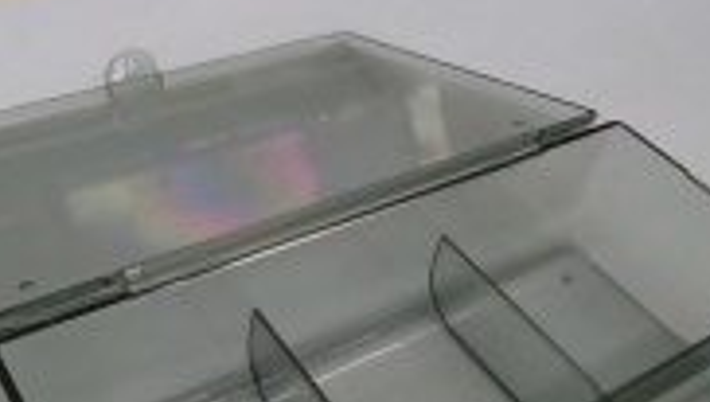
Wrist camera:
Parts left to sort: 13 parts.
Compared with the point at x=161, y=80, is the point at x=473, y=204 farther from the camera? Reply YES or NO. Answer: NO
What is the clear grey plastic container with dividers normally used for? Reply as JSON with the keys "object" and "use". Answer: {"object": "clear grey plastic container with dividers", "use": "storing and sorting small items"}
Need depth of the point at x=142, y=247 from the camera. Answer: The point at x=142, y=247 sits about 237 millimetres away.
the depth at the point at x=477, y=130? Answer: Around 249 millimetres.
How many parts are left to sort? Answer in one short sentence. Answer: There are 13 parts left to sort.
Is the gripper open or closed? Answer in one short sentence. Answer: I can't tell, because the gripper isn't in view.
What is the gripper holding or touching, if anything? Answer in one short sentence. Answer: No gripper can be seen in the photo, so I can't tell whether it is holding or touching anything.
